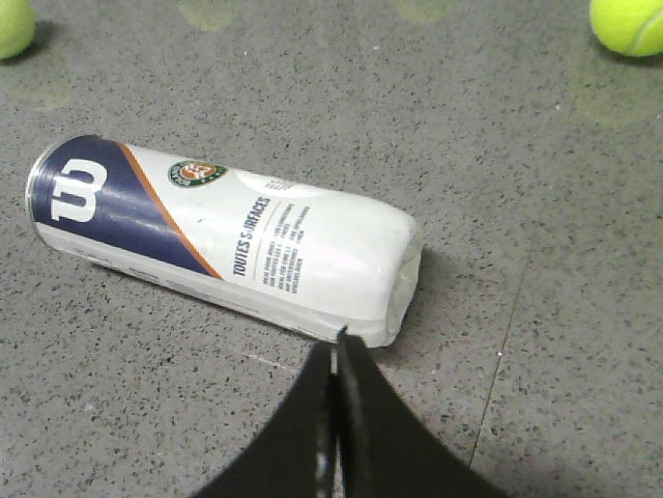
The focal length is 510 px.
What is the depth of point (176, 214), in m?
0.248
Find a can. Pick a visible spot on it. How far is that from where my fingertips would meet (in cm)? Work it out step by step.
Where the fingertips would meet: pixel (341, 377), depth: about 11.7 cm
Can: pixel (309, 259), depth: about 22.3 cm
Ahead = object depth - fingertip depth = 22.3 - 11.7 = 10.6 cm
Right of the fingertips: about -1.1 cm
Down from the fingertips: about -2.2 cm
Straight-line distance = sqrt(ahead^2 + right^2 + down^2) = sqrt(10.6^2 + (-1.1)^2 + (-2.2)^2) = 10.9 cm
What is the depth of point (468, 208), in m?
0.311
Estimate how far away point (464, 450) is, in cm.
23.4
